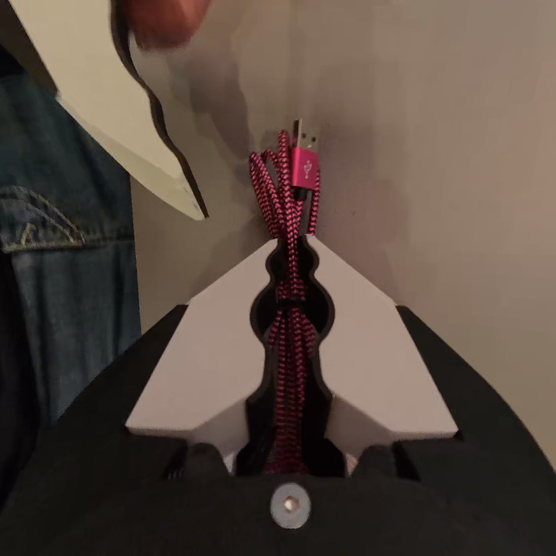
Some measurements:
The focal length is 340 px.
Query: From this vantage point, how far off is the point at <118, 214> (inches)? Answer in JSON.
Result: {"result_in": 10.6}
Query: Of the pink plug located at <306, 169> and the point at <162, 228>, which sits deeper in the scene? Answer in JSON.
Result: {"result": "point at <162, 228>"}
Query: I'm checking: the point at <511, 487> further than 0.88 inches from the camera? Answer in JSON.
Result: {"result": true}
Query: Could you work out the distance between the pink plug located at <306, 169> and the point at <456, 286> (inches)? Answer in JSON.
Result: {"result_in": 3.3}
